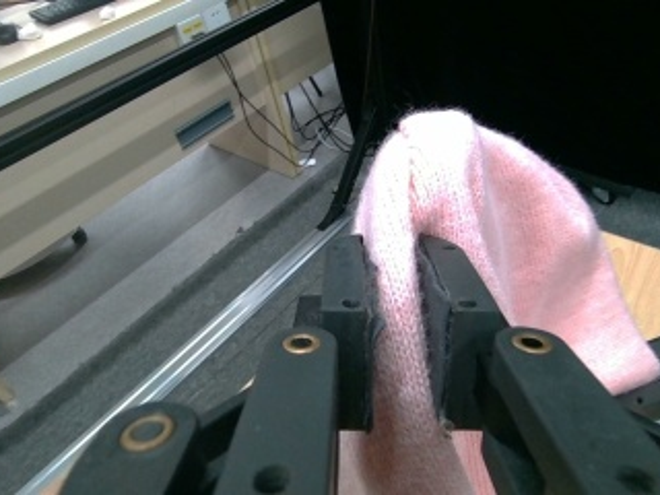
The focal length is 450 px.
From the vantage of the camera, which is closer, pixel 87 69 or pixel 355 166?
pixel 87 69

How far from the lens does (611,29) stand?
1.066m

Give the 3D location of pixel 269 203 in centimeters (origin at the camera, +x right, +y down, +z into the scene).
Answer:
(-22.3, -16.4, 166.7)

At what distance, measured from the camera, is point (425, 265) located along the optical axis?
0.092m

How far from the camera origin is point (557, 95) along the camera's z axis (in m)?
1.267

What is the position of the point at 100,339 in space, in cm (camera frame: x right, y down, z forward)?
(-68.5, 27.4, 135.3)

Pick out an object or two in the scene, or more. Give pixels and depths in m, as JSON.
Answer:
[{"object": "pink wool", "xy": [463, 190], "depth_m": 0.097}]

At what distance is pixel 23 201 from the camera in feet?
3.654

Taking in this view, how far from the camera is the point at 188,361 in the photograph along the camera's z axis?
123.6 centimetres

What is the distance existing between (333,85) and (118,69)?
4.166ft

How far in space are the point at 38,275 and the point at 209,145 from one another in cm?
85.6

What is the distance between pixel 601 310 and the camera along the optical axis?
17.6 cm

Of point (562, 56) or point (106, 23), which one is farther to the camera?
point (562, 56)

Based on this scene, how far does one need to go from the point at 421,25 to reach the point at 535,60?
1.203ft

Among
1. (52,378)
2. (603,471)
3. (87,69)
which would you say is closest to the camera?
(603,471)

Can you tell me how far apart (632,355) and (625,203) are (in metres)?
1.420

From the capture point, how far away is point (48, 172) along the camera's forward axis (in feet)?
3.708

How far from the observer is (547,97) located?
1.291m
